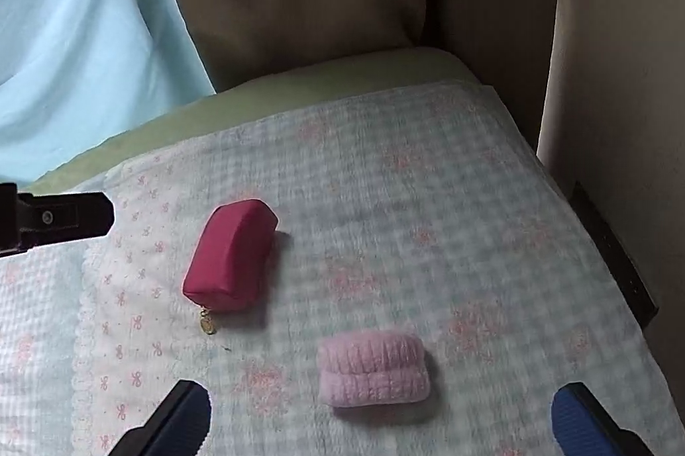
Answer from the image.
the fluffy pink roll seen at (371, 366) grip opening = 0.050 metres.
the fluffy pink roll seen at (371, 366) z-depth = 0.267 metres.
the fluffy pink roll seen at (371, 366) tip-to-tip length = 0.075 metres.
